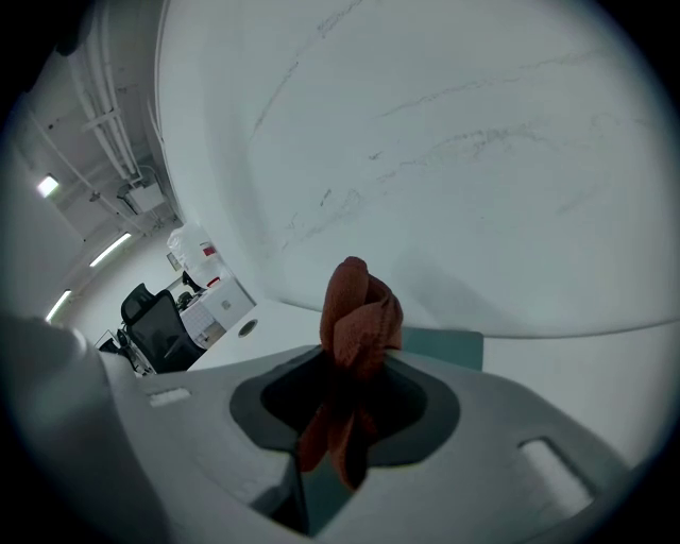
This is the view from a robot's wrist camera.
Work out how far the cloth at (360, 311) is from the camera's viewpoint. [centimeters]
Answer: 9.8
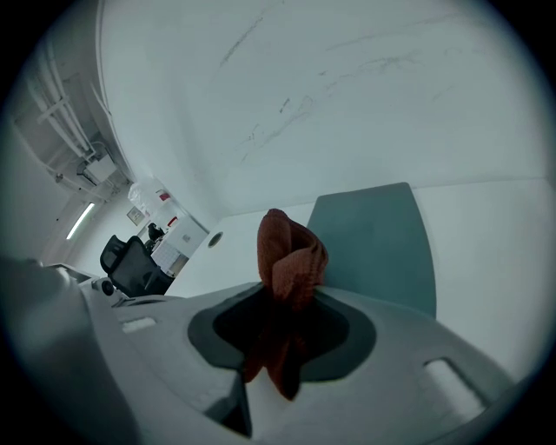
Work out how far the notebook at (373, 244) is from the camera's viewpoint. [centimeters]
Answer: 12.6
